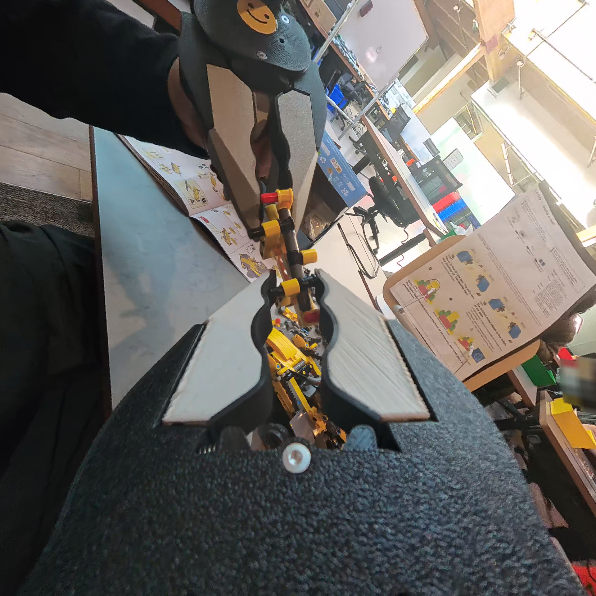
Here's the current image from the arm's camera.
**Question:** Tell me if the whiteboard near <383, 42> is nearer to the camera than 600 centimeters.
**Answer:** yes

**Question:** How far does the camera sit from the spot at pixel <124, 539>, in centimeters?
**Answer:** 4.1 centimeters

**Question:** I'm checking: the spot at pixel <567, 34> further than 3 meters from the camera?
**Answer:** yes

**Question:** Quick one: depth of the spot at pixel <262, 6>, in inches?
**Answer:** 6.3 inches

